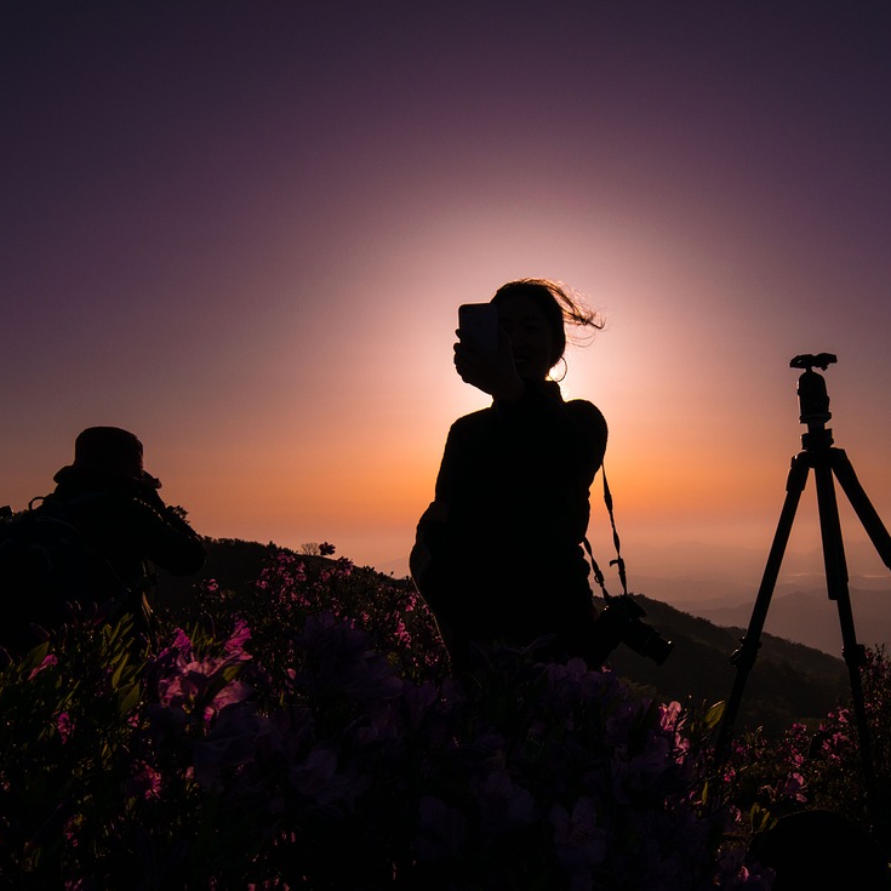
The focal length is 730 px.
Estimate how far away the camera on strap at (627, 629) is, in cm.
269.1
